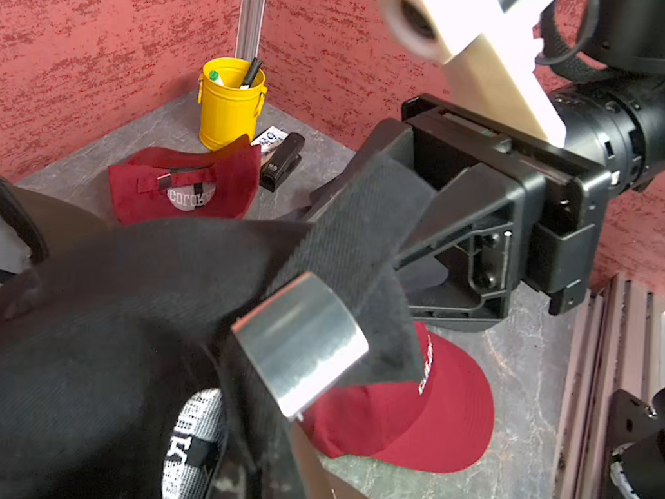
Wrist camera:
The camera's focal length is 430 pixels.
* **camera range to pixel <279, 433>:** 8.5 cm
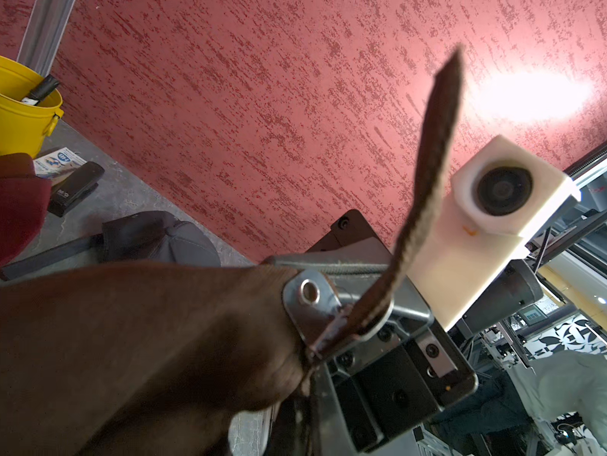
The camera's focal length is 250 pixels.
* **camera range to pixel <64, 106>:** 57.9 cm
